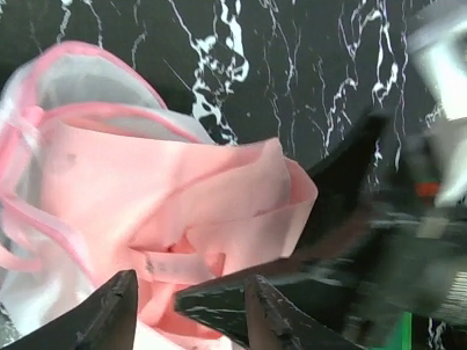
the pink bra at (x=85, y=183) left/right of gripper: Left
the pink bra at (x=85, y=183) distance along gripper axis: 6.1 cm
